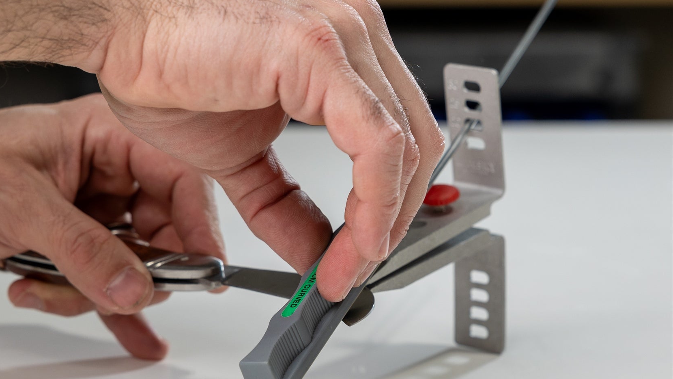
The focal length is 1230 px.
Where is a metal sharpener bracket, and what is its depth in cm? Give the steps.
Location: (468, 211)
Endpoints: (455, 338), (473, 66)
Size in pixels = √((473 − 455)² + (338 − 66)²) = 273 px
Real size ≈ 11.5 cm
Depth = focal length × real size / size in pixels = 1230 × 11.5 / 273 = 51.8 cm
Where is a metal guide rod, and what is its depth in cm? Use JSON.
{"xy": [506, 67], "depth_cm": 53.0}
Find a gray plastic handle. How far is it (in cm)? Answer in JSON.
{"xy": [293, 340], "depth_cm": 43.3}
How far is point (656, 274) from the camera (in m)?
0.587
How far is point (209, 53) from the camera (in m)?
0.425
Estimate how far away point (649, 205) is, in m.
0.678
